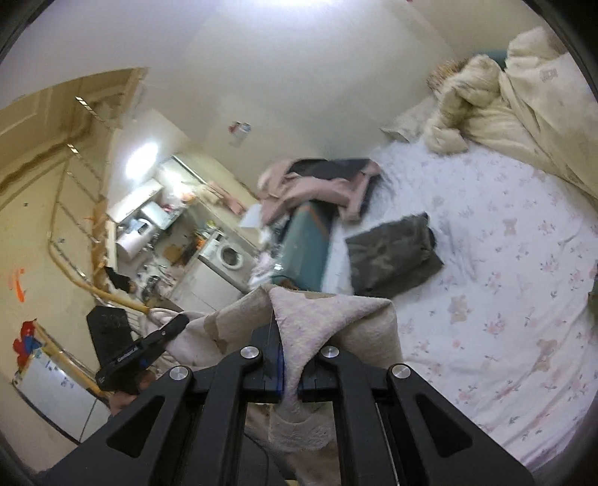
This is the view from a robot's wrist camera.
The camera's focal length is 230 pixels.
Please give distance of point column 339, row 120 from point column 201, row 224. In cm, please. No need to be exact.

Around 244 centimetres, point to point.

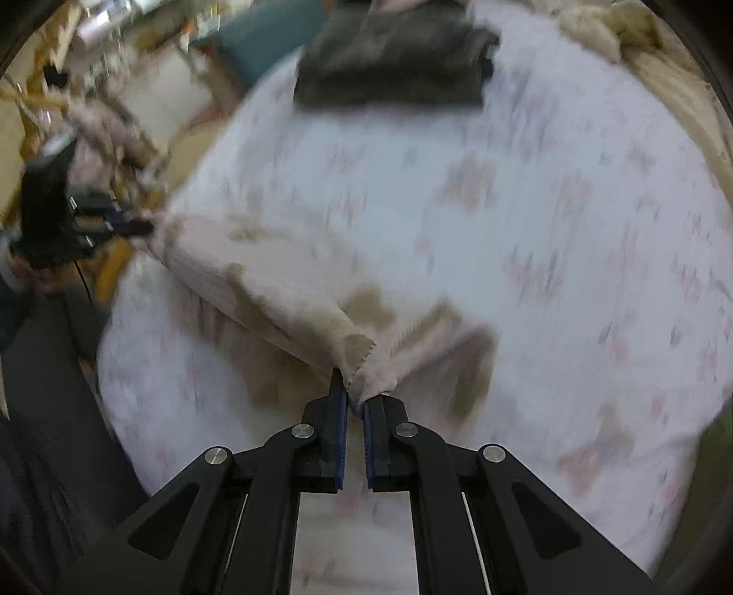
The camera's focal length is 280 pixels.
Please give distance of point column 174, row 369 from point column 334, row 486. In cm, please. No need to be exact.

Around 25 centimetres, point to point.

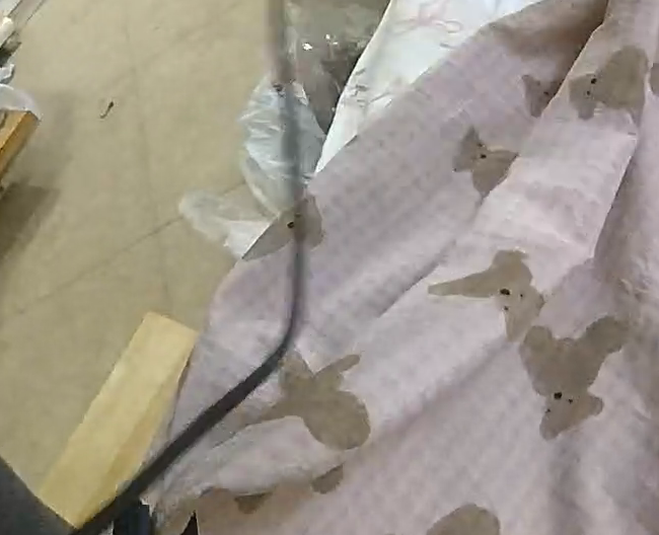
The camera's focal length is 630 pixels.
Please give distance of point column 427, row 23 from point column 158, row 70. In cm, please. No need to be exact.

Around 118 centimetres, point to point.

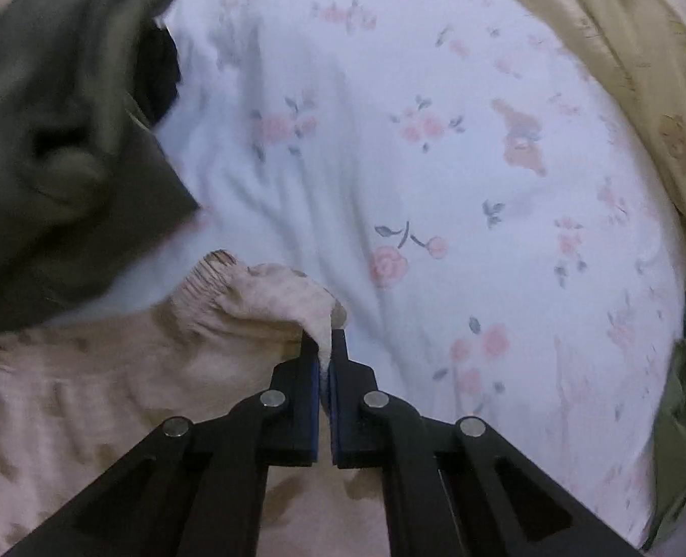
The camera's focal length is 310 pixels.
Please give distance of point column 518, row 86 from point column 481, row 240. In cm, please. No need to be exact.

Around 15 centimetres, point to point.

